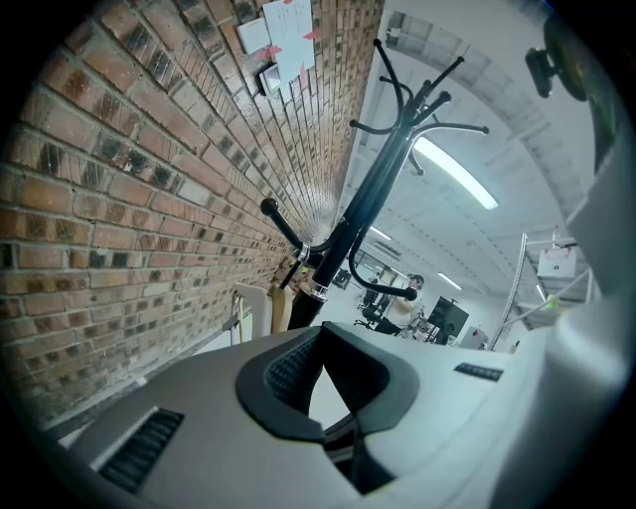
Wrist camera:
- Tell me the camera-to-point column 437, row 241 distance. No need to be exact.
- 3.3 m.
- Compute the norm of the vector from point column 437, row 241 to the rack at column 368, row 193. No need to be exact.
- 4.3 m.
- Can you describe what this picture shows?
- A fisheye view of an indoor workspace shows a tall black stand with curved hooks beside a brick wall, with a person and a monitor in the background and a pale device with dark jaws in front.
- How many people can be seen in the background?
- One person
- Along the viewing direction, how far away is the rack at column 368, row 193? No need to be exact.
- 0.2 m.
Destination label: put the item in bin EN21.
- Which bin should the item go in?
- Bin EN21
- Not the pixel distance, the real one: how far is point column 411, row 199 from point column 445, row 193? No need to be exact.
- 0.7 m.
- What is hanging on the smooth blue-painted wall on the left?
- The wall on the left is actually bare brick, not smooth and blue, and it has paper fixed to it.
